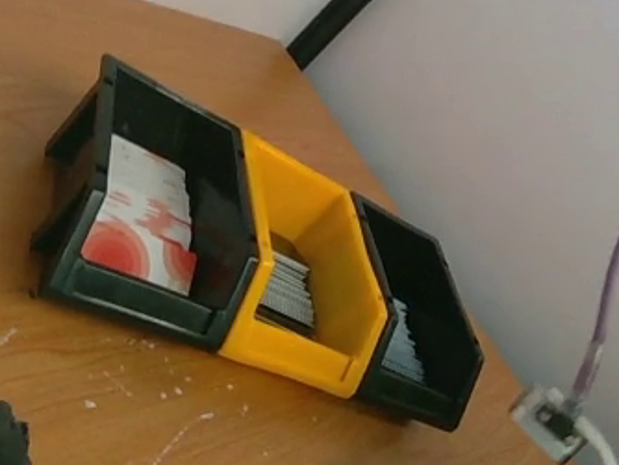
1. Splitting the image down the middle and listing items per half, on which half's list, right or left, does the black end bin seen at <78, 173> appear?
Left.
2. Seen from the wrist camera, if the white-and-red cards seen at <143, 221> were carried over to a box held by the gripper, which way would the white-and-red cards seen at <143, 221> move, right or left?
Right.
